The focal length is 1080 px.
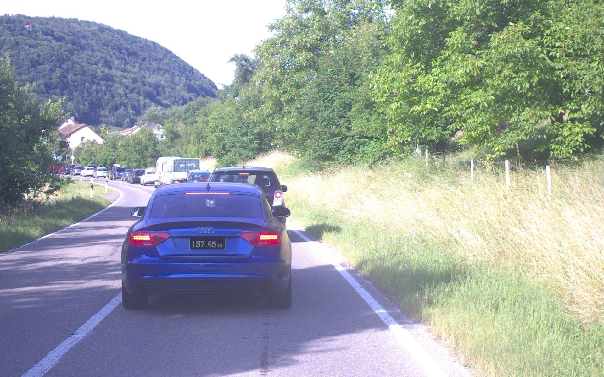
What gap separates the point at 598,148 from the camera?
104 ft

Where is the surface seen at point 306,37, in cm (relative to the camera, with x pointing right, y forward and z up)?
(37, 6018, 819)

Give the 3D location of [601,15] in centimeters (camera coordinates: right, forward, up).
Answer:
(749, 2675, 418)

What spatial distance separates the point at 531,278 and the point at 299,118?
47.3 m

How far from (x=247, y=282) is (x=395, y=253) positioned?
298 inches

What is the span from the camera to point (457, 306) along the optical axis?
1157 cm

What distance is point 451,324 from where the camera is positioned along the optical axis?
10.2 metres

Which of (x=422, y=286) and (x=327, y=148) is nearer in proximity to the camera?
(x=422, y=286)

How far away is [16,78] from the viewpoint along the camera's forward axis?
118 ft

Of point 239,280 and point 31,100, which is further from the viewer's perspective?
point 31,100

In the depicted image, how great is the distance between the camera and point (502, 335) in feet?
30.8

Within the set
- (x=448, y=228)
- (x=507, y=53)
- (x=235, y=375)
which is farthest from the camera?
(x=507, y=53)

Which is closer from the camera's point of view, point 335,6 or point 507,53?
point 507,53

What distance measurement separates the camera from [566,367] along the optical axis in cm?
754

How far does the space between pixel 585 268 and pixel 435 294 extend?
1880 mm

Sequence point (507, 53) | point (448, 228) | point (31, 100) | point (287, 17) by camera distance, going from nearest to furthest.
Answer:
point (448, 228), point (507, 53), point (31, 100), point (287, 17)

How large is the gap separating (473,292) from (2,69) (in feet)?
67.2

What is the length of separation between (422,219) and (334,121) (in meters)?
32.4

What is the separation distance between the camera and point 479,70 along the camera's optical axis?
26.2 metres

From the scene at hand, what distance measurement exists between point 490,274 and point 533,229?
11.9 feet

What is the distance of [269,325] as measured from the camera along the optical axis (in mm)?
10581

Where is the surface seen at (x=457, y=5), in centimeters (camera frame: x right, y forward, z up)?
(403, 2754, 455)

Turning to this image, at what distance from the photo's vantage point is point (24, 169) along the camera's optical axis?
29157 millimetres
